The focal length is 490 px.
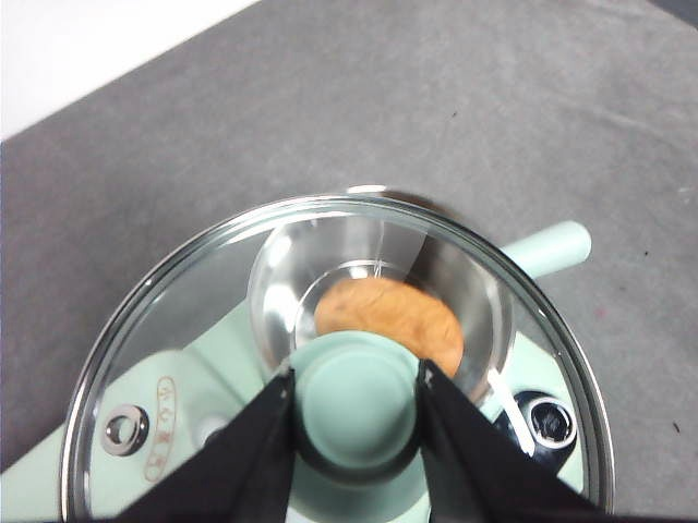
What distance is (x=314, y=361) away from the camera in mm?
115

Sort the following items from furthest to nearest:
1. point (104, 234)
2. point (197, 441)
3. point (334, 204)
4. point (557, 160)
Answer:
point (557, 160) > point (104, 234) > point (334, 204) > point (197, 441)

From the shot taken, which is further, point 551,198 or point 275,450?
point 551,198

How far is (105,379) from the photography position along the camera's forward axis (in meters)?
0.15

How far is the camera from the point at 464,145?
0.53 meters

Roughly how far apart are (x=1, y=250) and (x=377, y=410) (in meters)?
0.45

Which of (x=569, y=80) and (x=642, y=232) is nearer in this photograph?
(x=642, y=232)

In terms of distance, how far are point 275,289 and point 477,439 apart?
0.11 meters

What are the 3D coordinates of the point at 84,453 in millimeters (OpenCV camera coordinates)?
(-79, 55, 143)

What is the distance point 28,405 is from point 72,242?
0.14 m

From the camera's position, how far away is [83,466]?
14.2cm

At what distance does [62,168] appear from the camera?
0.47m

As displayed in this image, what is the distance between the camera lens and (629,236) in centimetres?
49.4

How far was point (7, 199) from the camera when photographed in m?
0.46

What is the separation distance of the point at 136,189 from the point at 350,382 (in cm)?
42.6

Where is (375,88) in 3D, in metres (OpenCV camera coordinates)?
(0.021, -0.196, 0.561)

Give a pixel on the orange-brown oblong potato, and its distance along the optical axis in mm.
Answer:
(389, 320), 190 mm

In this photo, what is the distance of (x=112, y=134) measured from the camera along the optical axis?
0.50 meters
